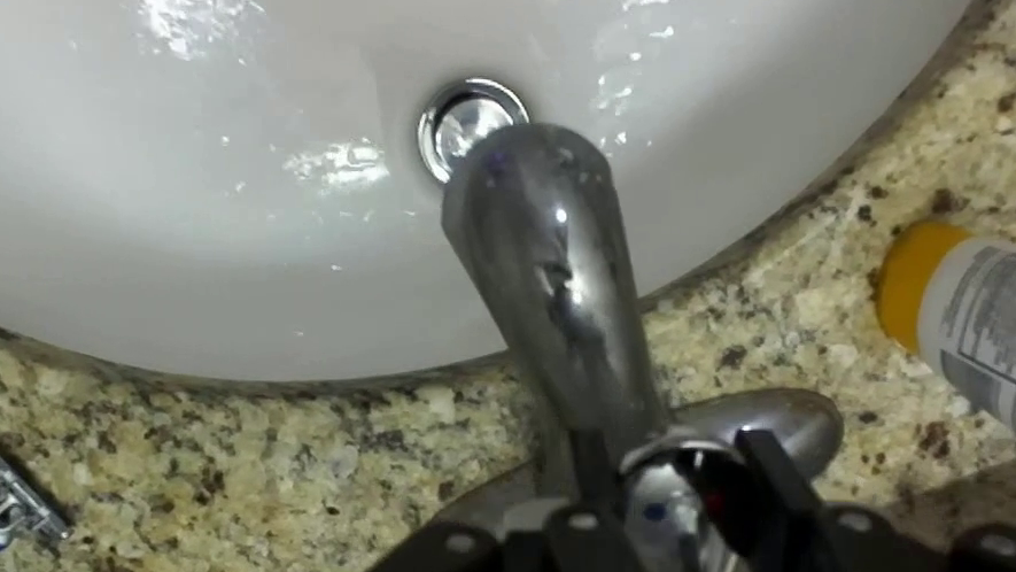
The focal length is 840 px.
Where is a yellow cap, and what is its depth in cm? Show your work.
Position in the image: (929, 240)
Edges: (887, 335), (939, 222)
Size in the image = √((939 - 887)² + (335 - 222)²) = 124 px
True size ≈ 3.9 cm
Depth = focal length × true size / size in the image = 840 × 3.9 / 124 = 26.4 cm
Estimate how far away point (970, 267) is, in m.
0.241
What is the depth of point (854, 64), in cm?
26.0
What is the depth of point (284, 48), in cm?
24.0
